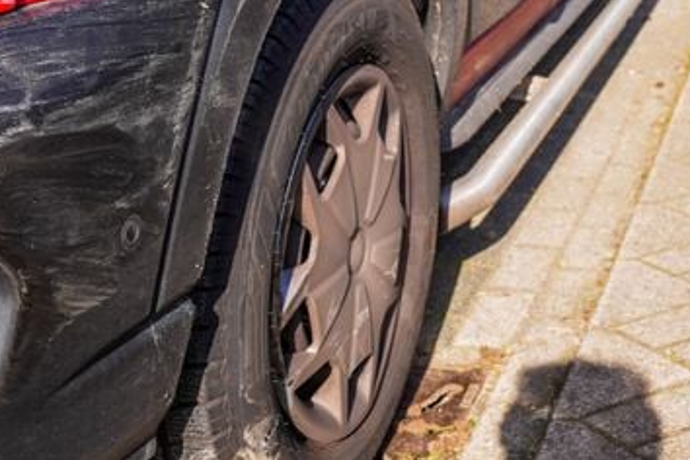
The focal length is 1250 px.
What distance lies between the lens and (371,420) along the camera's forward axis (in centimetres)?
237

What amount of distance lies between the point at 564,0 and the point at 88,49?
2730 mm

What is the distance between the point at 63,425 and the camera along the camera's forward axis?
150cm

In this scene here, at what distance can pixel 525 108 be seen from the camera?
11.1ft

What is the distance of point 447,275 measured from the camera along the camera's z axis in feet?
11.0

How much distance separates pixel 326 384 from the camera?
2.23 m

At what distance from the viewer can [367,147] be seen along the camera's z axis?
7.31 feet

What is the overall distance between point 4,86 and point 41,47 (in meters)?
0.07

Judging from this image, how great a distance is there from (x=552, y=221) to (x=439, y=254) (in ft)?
1.37

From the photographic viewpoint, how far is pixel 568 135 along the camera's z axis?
4.52 meters

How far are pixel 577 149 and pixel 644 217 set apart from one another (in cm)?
69

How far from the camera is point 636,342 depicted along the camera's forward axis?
294 cm

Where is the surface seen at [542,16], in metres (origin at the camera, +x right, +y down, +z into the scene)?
(0.58, -0.62, 3.62)

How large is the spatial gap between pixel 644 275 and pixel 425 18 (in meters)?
1.16

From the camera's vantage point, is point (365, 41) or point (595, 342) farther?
point (595, 342)

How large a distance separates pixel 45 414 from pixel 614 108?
146 inches

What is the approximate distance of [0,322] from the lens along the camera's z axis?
139cm

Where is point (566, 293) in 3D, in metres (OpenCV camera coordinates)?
(0.56, 0.16, 3.23)

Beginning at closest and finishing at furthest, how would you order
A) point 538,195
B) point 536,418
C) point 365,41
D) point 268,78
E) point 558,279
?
point 268,78
point 365,41
point 536,418
point 558,279
point 538,195

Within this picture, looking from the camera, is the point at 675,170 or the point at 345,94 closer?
the point at 345,94

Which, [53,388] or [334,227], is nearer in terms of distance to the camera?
[53,388]

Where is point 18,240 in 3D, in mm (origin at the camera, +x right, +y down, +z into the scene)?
(-359, 12, 1365)

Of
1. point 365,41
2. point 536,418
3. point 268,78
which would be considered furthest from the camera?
point 536,418
